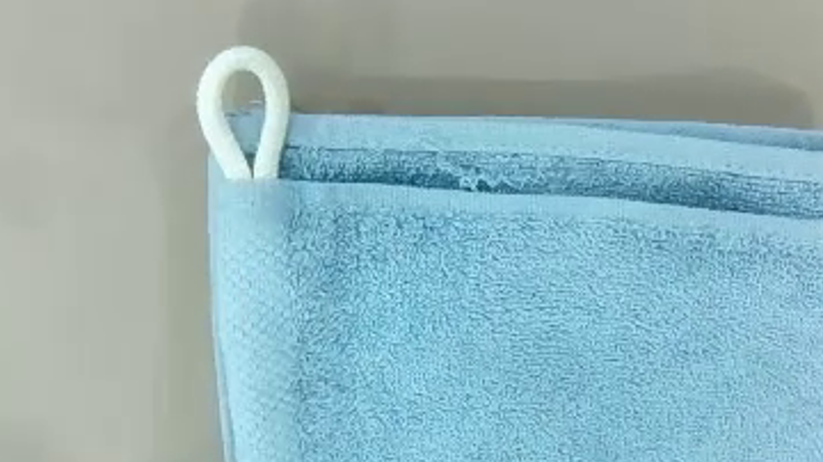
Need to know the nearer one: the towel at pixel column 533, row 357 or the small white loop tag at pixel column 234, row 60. small white loop tag
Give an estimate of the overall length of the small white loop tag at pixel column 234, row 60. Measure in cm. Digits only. 3.1
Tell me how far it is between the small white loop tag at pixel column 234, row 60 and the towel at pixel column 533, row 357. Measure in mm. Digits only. 104
